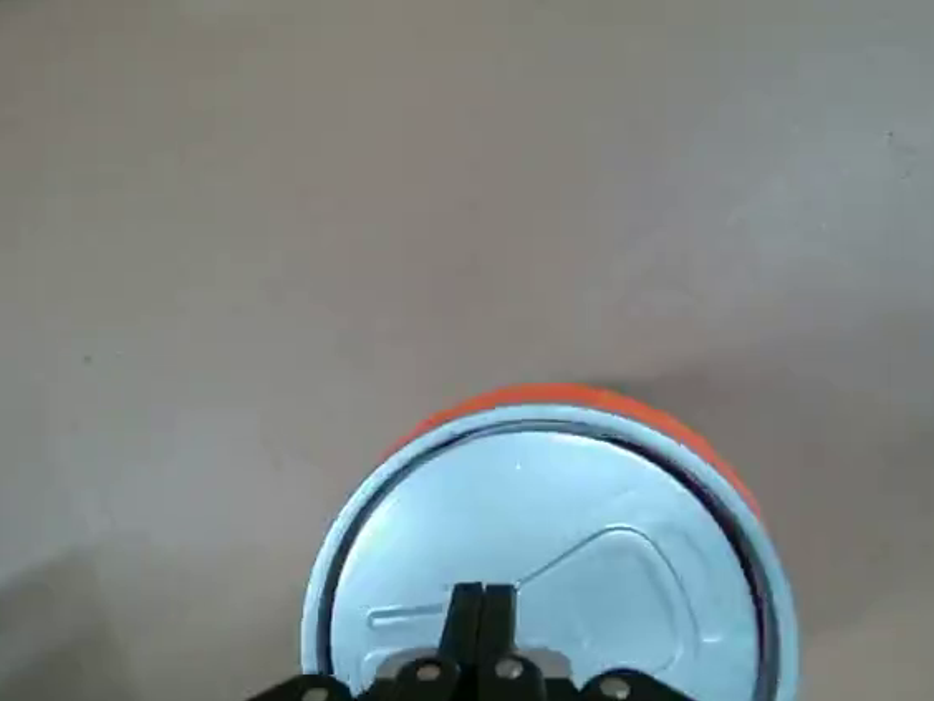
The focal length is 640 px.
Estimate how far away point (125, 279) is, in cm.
44.6
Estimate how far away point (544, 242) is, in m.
0.419
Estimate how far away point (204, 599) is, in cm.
43.4
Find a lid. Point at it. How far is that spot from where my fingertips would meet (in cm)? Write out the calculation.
Where the fingertips would meet: at (488, 610), depth ≈ 15.6 cm
Lid: at (563, 502), depth ≈ 20.7 cm
Ahead = object depth - fingertip depth = 20.7 - 15.6 = 5.1 cm
Right of the fingertips ≈ 2.1 cm
Down from the fingertips ≈ -1.7 cm
Distance = √(ahead² + right² + down²) = √(5.1² + 2.1² + (-1.7)²) = 5.8 cm
